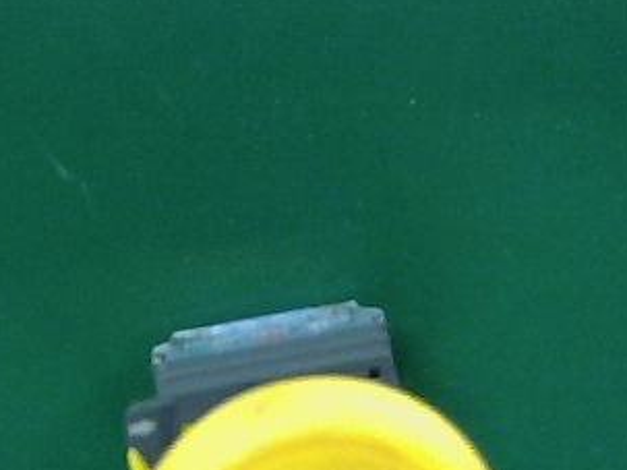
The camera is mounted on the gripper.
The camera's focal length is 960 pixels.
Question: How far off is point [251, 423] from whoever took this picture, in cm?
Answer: 12.7 centimeters

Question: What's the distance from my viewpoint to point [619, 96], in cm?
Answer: 16.3 centimeters

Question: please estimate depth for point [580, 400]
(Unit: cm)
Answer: 16.6 centimeters

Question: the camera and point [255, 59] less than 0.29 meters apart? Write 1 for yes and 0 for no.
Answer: 1

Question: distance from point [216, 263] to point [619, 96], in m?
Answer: 0.073 meters

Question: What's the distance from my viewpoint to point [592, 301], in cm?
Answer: 16.5 centimeters

